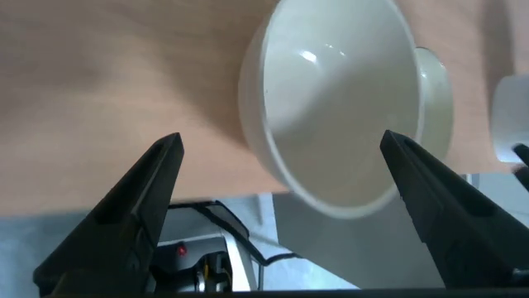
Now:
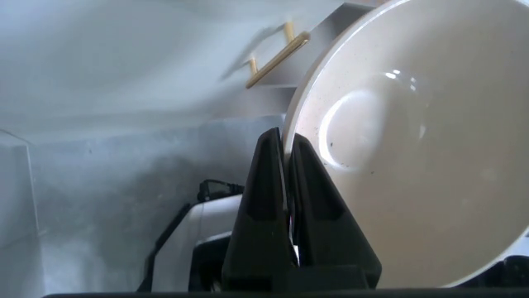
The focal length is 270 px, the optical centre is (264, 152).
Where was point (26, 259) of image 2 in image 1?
out of view
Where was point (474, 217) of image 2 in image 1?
out of view
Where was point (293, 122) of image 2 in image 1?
moved
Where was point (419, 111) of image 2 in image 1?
out of view
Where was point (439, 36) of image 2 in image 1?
out of view
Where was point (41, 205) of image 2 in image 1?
out of view
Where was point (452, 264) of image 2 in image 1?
out of view
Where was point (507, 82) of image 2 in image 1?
out of view
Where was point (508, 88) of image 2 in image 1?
out of view
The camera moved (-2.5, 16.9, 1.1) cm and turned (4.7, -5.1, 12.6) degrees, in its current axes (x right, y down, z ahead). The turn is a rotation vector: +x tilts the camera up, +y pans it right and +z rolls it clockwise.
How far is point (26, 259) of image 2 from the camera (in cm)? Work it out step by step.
In image 1: out of view, so can't triangulate
Depth by eye ≈ 59.1 cm
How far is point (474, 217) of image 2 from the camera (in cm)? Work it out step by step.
In image 1: out of view, so can't triangulate
Depth by eye ≈ 15.4 cm
